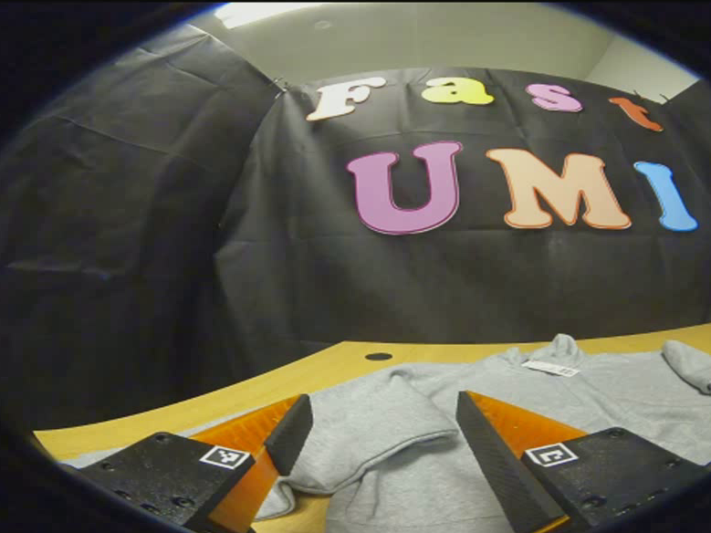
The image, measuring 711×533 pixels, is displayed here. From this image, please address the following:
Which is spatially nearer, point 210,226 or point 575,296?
point 575,296

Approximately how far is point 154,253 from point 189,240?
0.367 feet

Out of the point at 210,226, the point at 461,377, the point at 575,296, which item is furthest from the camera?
the point at 210,226

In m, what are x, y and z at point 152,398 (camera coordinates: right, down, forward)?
(-0.515, 0.345, 0.520)

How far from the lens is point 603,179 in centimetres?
50.4

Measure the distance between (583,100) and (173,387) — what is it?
1498mm

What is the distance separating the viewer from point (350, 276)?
717mm

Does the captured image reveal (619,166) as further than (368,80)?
No

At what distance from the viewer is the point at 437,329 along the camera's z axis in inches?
25.21

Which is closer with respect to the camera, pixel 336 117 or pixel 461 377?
pixel 461 377

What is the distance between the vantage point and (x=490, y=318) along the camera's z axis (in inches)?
23.78

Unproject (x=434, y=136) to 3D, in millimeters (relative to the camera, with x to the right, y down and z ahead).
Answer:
(195, -391, 673)

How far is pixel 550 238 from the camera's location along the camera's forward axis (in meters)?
0.562

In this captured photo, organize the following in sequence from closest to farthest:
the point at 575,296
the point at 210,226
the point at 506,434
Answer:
the point at 506,434
the point at 575,296
the point at 210,226

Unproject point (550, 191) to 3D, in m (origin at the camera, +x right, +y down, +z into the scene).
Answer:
(0.457, -0.218, 0.564)

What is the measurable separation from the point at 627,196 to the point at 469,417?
76.7 cm

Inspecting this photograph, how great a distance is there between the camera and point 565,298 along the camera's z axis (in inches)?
20.96

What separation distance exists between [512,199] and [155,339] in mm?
929

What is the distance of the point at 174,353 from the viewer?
2.019ft

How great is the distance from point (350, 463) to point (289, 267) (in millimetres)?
641

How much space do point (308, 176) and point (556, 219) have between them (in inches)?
25.49

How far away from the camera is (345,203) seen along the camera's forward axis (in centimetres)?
73.5

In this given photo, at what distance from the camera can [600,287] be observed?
490 mm
